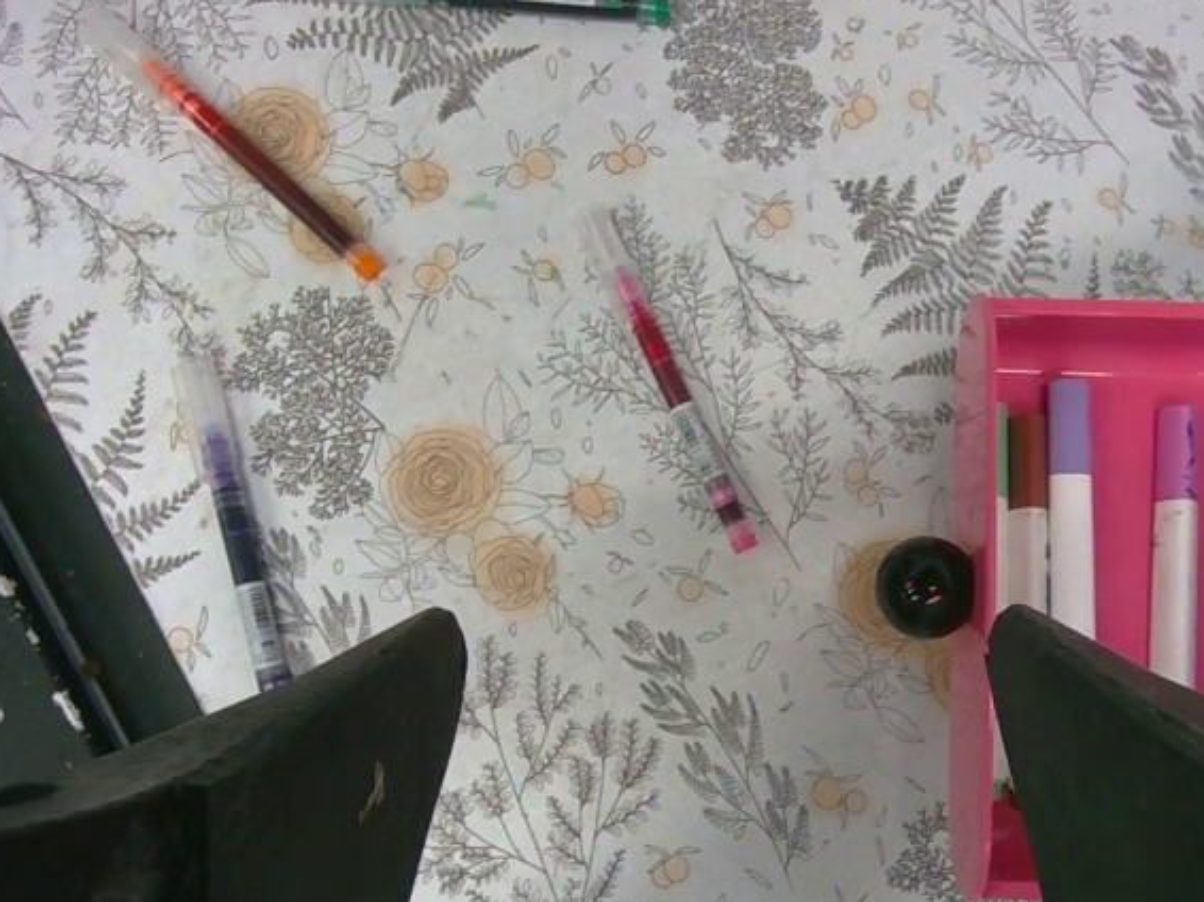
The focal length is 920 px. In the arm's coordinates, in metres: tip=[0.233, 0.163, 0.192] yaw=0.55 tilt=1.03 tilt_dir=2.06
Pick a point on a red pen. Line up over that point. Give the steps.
Red pen: pixel (598, 222)
Where the gripper would land: (678, 644)
Error right in the image ≈ -0.032 m
Error up in the image ≈ 0.157 m
Image right, in the arm's axes = (cos(yaw), sin(yaw)) = (cos(0.55), sin(0.55)) = (0.853, 0.523)
Image up, in the arm's axes = (-sin(yaw), cos(yaw)) = (-0.523, 0.853)
Move = error right × image right + error up × image up = -0.032 × (0.853, 0.523) + 0.157 × (-0.523, 0.853) = (-0.109, 0.117) m
New position = tip + move = (0.233, 0.163) + (-0.109, 0.117) = (0.124, 0.280) m
Distance to move = √((-0.109)² + 0.117²) = 0.160 m
Lined up to begin with (within 0.02 m)? 0.160 ≥ 0.02, so no
